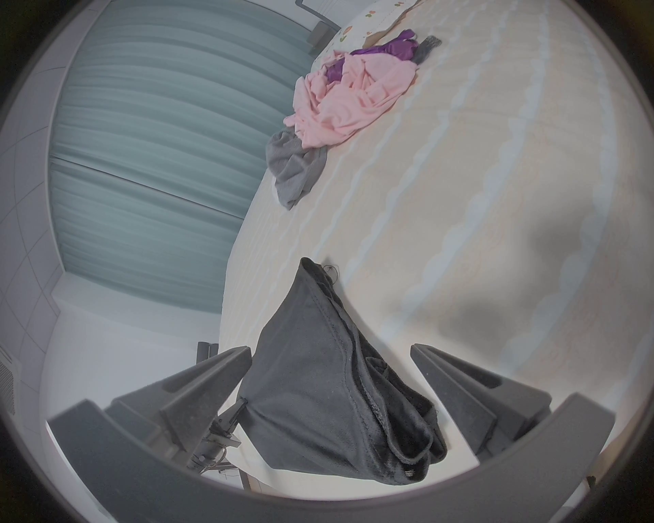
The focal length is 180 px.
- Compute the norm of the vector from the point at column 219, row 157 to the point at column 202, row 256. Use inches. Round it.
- 41 inches
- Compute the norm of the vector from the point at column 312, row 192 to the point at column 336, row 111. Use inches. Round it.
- 6 inches
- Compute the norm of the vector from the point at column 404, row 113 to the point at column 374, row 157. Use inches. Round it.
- 3 inches
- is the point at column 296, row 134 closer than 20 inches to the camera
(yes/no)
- yes
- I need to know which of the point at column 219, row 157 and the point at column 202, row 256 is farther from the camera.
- the point at column 202, row 256
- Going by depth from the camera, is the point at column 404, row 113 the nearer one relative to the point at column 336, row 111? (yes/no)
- yes
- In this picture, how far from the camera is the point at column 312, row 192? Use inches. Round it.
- 13 inches
